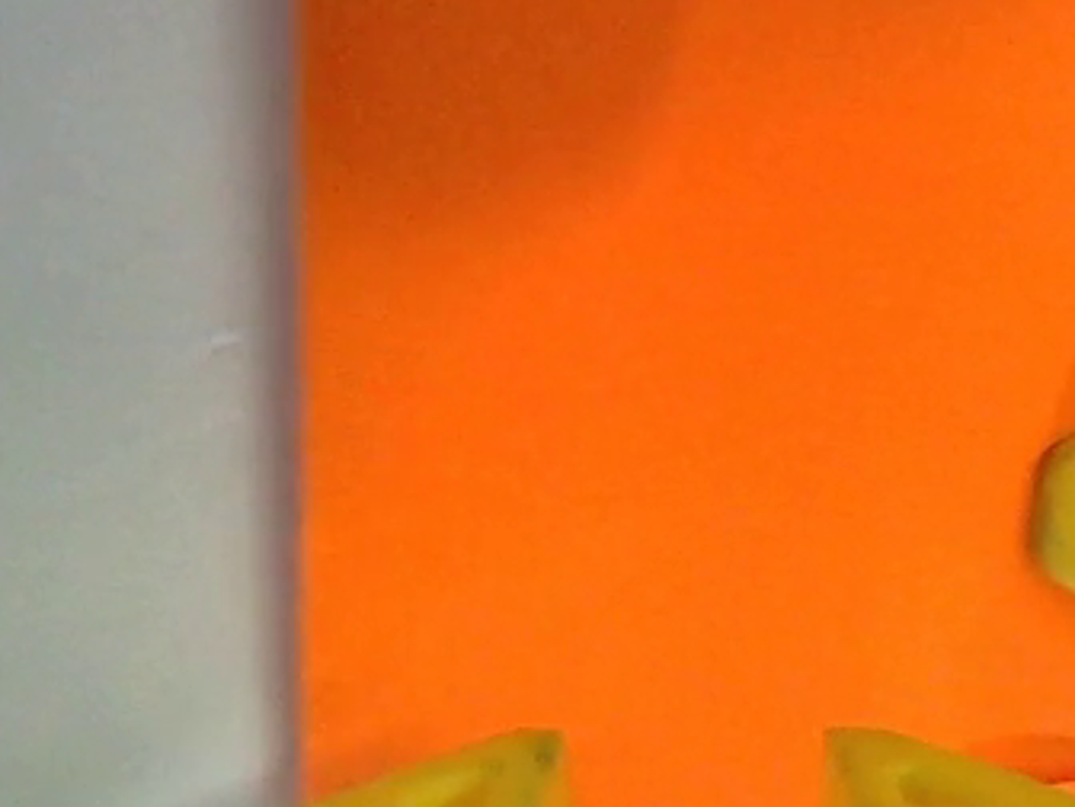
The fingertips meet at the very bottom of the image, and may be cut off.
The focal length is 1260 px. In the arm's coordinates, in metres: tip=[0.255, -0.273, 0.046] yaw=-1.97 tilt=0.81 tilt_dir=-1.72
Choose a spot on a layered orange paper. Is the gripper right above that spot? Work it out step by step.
Layered orange paper: at (753, 200)
Spot straight below the gripper: (501, 677)
Error right in the picture ≈ 0.026 m
Error up in the picture ≈ 0.038 m
Picture right, in the arm's axes = (cos(yaw), sin(yaw)) = (cos(-1.97), sin(-1.97)) = (-0.389, -0.921)
Picture up, in the arm's axes = (-sin(yaw), cos(yaw)) = (0.921, -0.389)
Move = error right * picture right + error up * picture up = 0.026 * (-0.389, -0.921) + 0.038 * (0.921, -0.389) = (0.025, -0.039) m
New position = tip + move = (0.255, -0.273) + (0.025, -0.039) = (0.280, -0.312) m
Length of the move = sqrt(0.025^2 + (-0.039)^2) = 0.046 m
Lined up (within 0.02 m)? 0.046 >= 0.02, so no
